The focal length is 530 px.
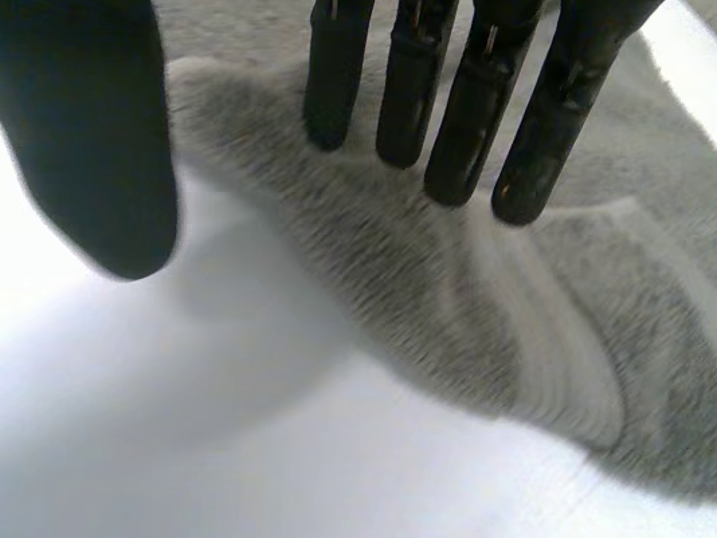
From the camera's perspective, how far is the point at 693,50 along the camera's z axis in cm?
53.1

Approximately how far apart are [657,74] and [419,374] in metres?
0.419

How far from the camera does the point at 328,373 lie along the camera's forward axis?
0.554 ft

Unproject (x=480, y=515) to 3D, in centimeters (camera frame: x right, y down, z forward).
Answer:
(3.8, 7.7, 16.8)

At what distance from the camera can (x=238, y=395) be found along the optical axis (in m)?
0.157

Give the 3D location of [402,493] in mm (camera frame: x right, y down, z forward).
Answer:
(13, 68, 163)

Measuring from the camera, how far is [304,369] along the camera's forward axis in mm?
167

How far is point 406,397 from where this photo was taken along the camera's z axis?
175mm

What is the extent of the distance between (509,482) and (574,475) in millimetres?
27

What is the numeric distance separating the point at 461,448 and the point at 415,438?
16 millimetres

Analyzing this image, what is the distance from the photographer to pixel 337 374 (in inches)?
6.68

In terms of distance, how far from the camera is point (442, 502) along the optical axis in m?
0.166

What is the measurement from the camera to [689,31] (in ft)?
1.820

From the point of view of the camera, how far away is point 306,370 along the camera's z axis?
0.547ft

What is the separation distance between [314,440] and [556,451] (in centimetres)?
8.7

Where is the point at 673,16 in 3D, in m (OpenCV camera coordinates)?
(0.331, -0.266, 0.556)
